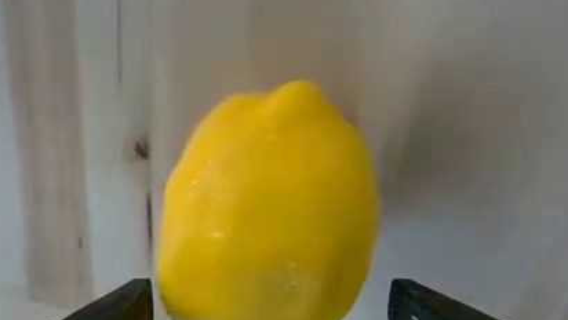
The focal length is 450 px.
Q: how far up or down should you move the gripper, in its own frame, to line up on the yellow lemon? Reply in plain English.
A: It's 3 centimeters up.
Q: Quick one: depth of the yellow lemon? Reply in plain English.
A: It's roughly 9 centimeters from the lens.
